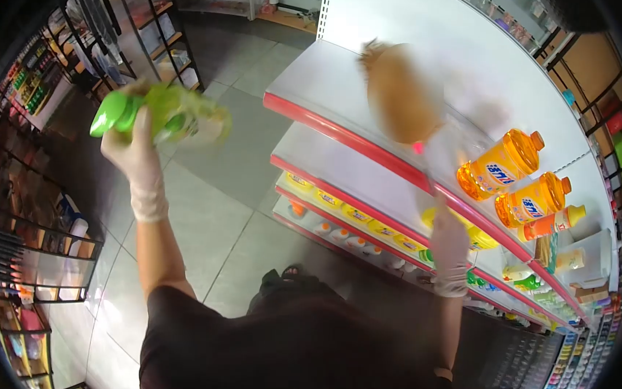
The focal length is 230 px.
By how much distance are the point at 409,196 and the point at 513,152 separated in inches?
15.63

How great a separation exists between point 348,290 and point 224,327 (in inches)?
53.72

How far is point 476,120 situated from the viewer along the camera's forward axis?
1.634 feet

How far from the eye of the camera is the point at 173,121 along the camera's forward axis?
0.191 meters

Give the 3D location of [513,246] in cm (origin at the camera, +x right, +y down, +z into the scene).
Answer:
(55.8, 14.5, 41.2)

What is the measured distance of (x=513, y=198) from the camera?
14.56 inches

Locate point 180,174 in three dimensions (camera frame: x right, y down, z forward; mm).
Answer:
(-905, -137, 1360)

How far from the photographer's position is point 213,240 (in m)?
1.261

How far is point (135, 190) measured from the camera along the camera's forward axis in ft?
0.720

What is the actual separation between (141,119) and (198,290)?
1316 mm

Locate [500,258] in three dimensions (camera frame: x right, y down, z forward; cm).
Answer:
(83.7, 28.2, 69.1)

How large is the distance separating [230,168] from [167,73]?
829mm

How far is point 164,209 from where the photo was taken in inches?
10.37

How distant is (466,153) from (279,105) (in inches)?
18.27

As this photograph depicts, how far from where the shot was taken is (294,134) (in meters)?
0.737

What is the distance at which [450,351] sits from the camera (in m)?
0.253

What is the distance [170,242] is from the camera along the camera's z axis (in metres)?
0.287

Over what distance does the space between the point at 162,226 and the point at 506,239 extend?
0.747 metres
